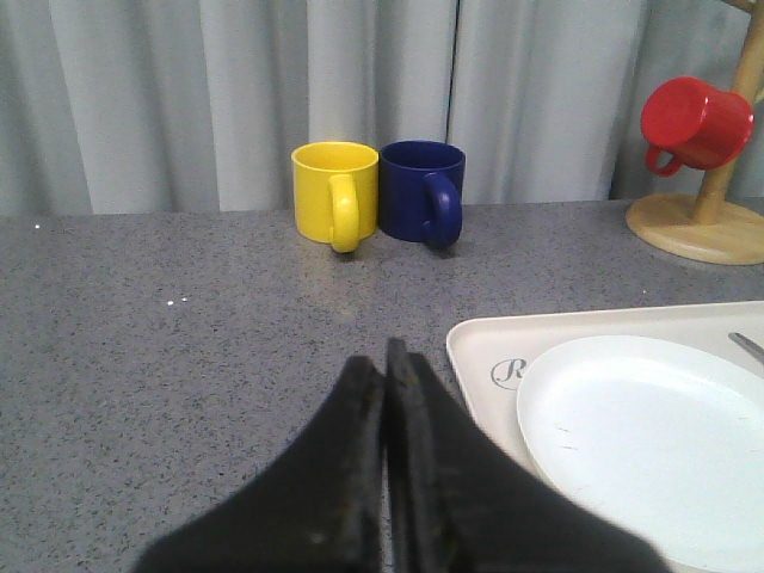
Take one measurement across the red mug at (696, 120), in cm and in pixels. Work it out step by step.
True size ≈ 8.4 cm
Endpoints: (691, 78), (703, 169)
Apparent size = √((703 - 691)² + (169 - 78)²) = 92 px
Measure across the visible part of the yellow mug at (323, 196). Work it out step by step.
True size ≈ 8.6 cm
Endpoints: (294, 196), (377, 196)
Apparent size = 377 - 294 = 83 px
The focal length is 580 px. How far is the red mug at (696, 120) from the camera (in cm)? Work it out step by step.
Distance = focal length × true size / apparent size = 580 × 8.4 / 92 = 53.0 cm
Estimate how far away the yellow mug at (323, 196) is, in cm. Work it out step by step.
Distance = focal length × true size / apparent size = 580 × 8.6 / 83 = 60.1 cm
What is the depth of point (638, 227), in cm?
62.2
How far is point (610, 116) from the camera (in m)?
0.65
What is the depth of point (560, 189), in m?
0.70
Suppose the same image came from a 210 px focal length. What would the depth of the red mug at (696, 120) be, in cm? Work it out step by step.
Distance = focal length × true size / apparent size = 210 × 8.4 / 92 = 19.2 cm
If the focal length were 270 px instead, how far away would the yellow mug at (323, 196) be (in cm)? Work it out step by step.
Distance = focal length × true size / apparent size = 270 × 8.6 / 83 = 28.0 cm
